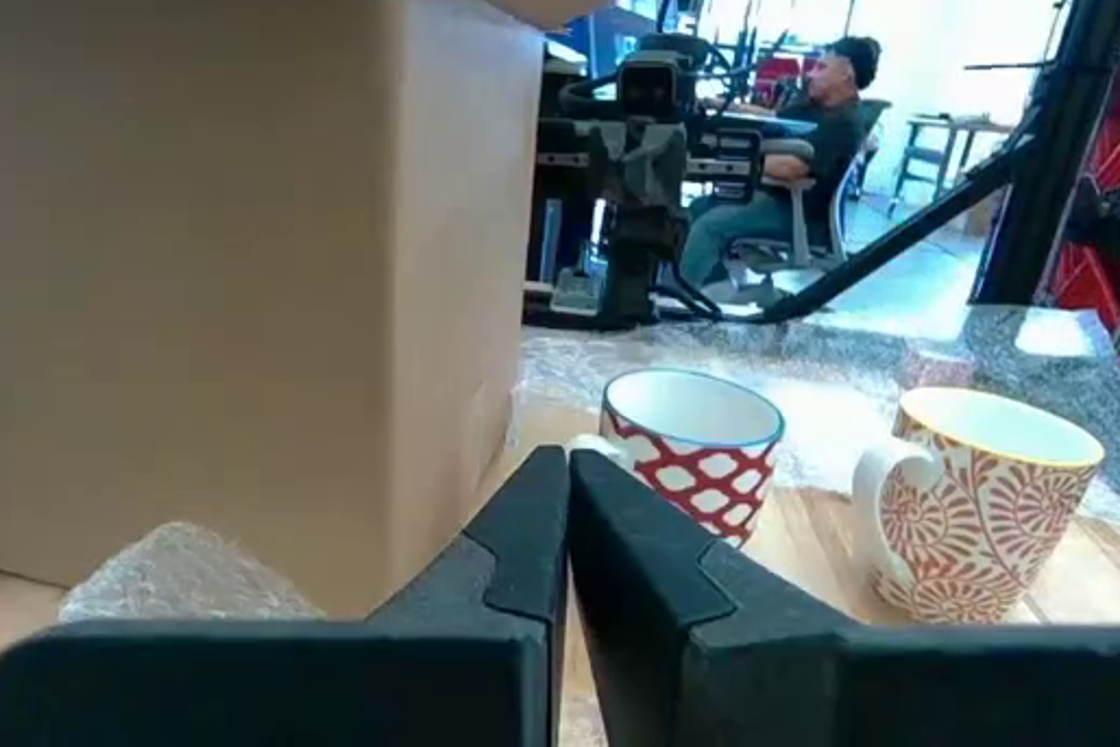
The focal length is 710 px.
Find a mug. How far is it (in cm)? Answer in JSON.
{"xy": [970, 484], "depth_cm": 31.4}
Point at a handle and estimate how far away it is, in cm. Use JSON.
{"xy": [892, 454], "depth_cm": 33.4}
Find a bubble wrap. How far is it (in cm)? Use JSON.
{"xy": [835, 369], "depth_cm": 66.2}
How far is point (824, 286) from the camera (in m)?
0.808
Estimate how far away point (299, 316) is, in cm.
23.6
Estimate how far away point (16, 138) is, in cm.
22.8
